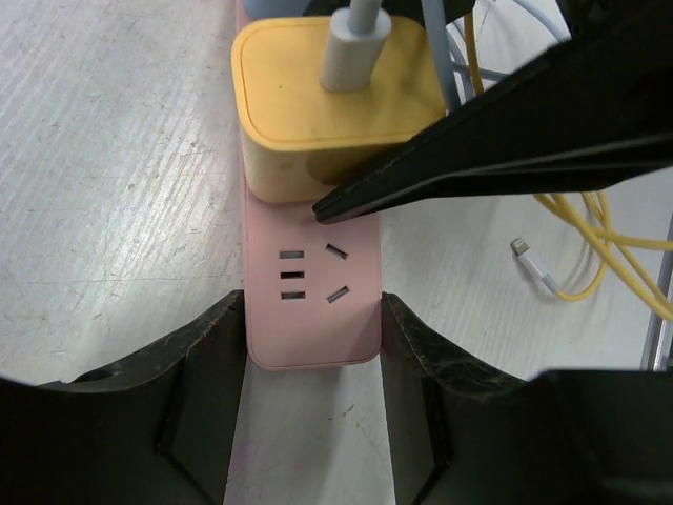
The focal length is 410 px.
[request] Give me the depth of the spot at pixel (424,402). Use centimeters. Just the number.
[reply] 7
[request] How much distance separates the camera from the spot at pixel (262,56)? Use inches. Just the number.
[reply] 3
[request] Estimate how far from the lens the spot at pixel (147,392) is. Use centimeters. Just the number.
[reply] 6
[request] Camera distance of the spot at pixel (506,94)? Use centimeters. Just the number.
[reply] 6
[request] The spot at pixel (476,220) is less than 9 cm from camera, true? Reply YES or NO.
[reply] NO
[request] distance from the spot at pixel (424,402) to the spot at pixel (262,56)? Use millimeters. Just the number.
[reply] 70
